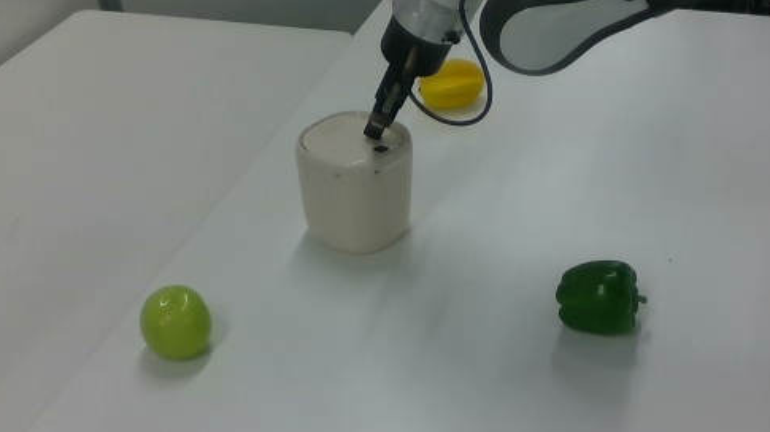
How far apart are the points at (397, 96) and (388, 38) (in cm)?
6.6
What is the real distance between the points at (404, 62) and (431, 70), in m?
0.03
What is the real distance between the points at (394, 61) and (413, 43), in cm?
3.1
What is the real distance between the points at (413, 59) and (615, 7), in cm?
24.7
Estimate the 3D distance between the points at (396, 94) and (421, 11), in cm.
11.1
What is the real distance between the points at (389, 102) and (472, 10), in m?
0.14
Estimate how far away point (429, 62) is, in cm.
105.8
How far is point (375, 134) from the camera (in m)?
1.17
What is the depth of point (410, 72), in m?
1.07
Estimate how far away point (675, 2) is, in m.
0.87
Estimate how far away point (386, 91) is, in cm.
109.5
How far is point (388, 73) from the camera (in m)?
1.10
